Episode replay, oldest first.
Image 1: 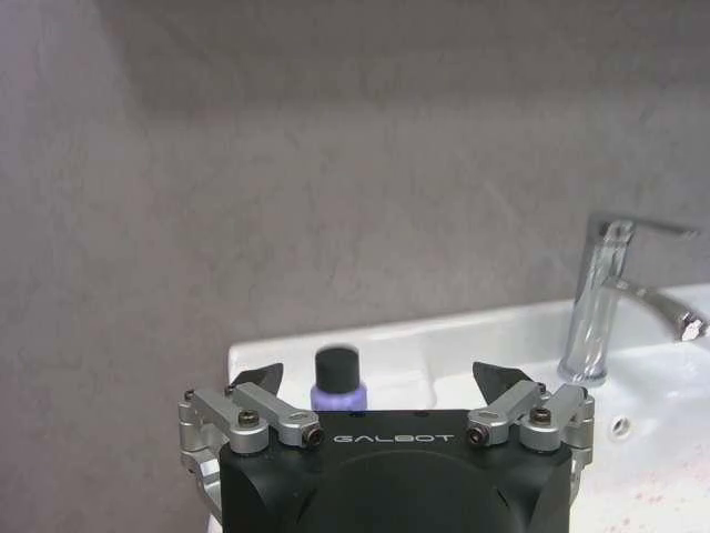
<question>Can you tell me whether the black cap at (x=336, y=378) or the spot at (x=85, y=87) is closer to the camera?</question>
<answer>The black cap at (x=336, y=378), I think.</answer>
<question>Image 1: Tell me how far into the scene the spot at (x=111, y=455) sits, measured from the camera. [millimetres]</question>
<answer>493 millimeters from the camera.</answer>
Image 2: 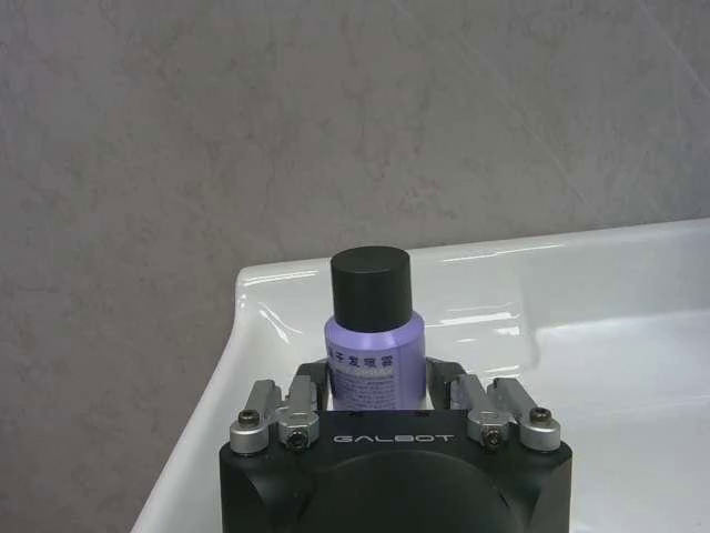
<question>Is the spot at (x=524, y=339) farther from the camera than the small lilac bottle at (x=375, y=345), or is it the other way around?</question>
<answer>The spot at (x=524, y=339) is the more distant one.</answer>
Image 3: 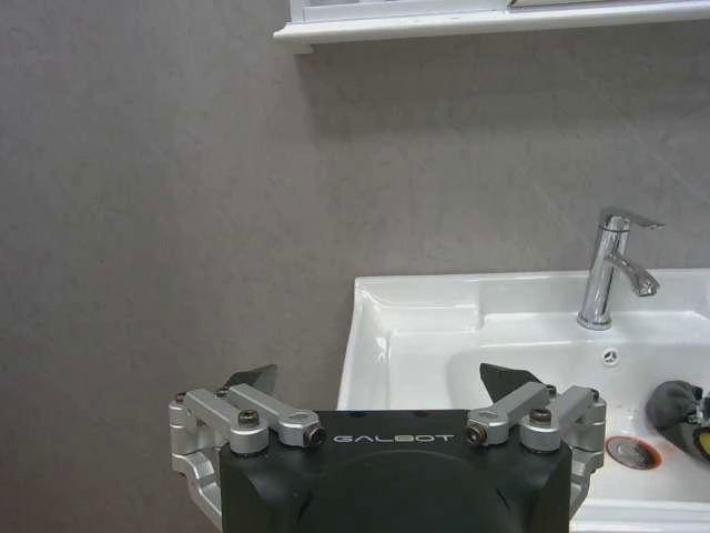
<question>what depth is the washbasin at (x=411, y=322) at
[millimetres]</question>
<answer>That's 733 millimeters.</answer>
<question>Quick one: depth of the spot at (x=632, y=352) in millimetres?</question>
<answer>Around 664 millimeters.</answer>
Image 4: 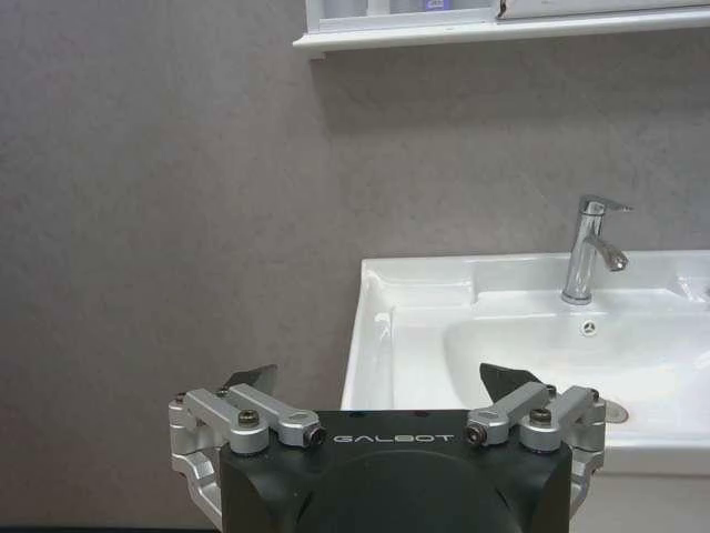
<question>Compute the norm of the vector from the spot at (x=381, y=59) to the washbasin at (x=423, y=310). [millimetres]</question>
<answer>444 millimeters</answer>
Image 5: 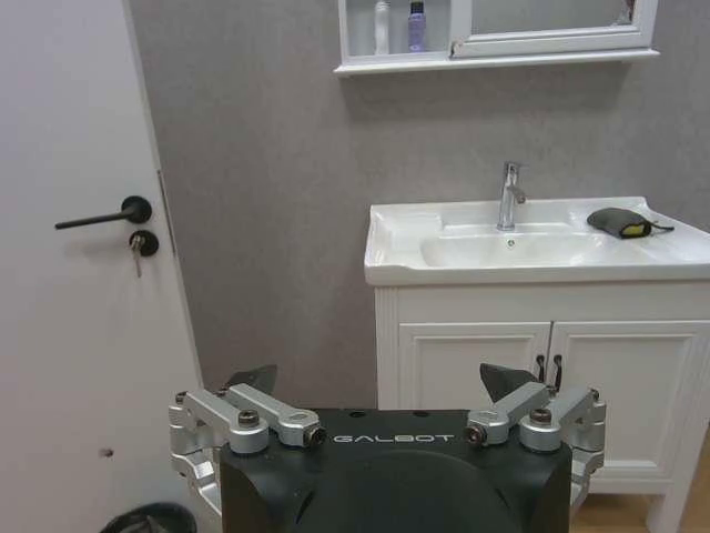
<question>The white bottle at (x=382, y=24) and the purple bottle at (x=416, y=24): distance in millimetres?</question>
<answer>They're about 89 millimeters apart.</answer>
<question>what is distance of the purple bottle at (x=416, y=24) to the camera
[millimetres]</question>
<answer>Estimated at 1107 millimeters.</answer>
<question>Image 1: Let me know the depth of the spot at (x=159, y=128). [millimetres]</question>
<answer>I'd say 409 millimeters.</answer>
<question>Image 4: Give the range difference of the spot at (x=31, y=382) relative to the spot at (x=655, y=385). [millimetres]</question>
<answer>The spot at (x=31, y=382) sits 310 millimeters further back.</answer>
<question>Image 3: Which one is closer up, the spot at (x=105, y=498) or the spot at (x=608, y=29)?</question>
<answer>Closer: the spot at (x=608, y=29)</answer>
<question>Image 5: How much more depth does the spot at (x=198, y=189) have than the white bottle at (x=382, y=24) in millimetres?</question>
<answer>It's 237 millimeters farther away.</answer>
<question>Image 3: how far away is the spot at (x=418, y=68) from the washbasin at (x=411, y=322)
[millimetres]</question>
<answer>It's about 400 millimeters.</answer>
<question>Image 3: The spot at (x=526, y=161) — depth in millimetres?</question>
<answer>Around 694 millimeters.</answer>
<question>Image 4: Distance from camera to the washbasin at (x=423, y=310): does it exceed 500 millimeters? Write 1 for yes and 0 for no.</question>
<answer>1</answer>
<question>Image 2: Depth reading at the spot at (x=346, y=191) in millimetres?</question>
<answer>Around 332 millimeters.</answer>
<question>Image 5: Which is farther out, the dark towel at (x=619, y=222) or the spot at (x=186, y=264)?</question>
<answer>The spot at (x=186, y=264) is the farther one.</answer>
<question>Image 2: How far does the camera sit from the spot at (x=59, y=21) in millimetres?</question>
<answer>I'd estimate 288 millimeters.</answer>
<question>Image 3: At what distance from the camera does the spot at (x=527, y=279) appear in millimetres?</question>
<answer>Looks like 739 millimeters.</answer>
